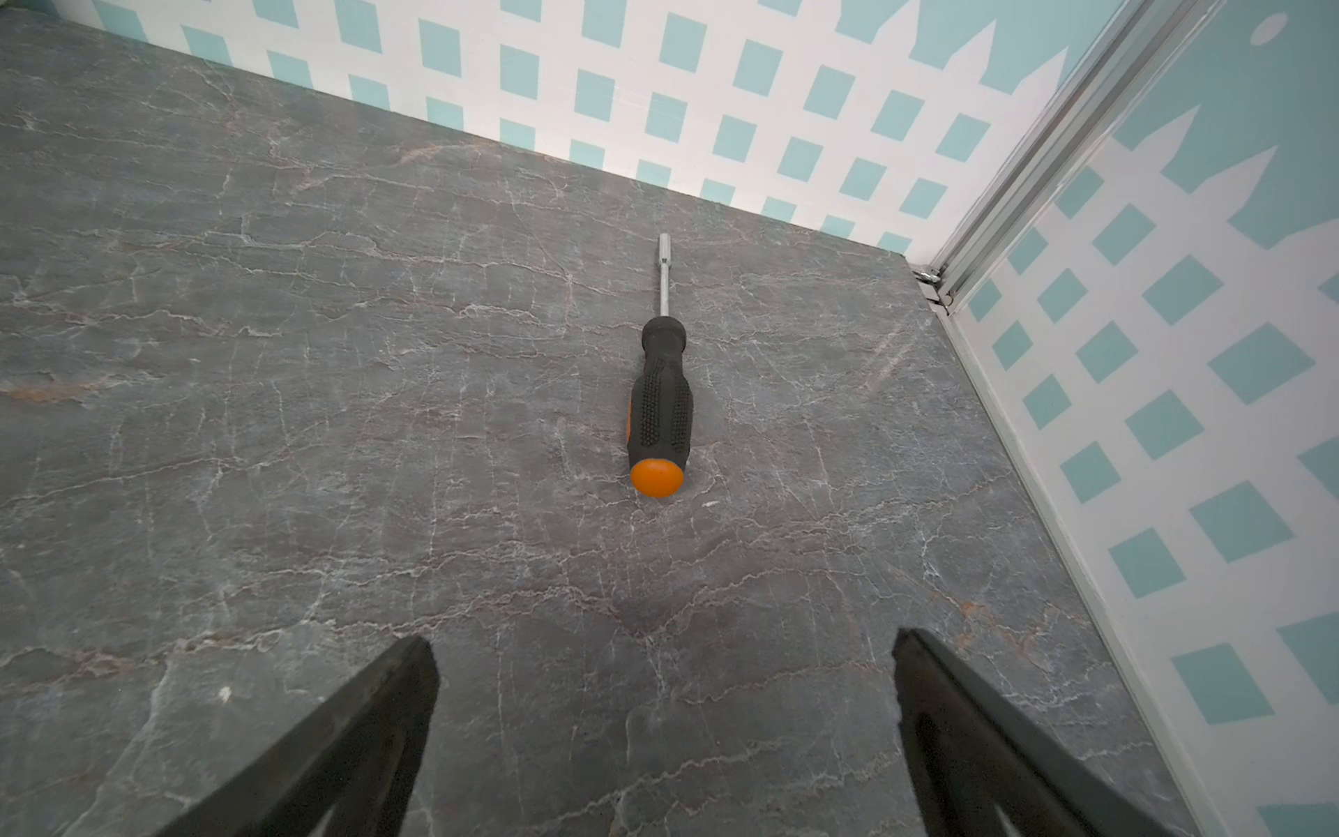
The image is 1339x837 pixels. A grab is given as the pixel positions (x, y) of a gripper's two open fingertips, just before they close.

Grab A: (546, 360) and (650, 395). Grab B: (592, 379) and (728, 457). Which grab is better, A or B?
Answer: B

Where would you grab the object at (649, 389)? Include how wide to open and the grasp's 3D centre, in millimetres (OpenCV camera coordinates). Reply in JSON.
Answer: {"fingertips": [[607, 400], [704, 421]], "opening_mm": 50, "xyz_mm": [-2, 3, 237]}

